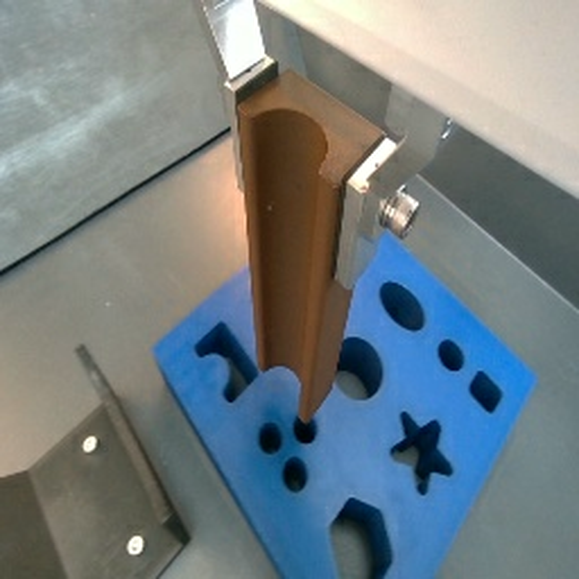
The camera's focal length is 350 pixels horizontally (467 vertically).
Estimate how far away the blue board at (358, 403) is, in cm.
26.7
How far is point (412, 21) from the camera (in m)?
0.074
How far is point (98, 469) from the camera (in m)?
0.284
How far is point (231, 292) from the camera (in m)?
0.314
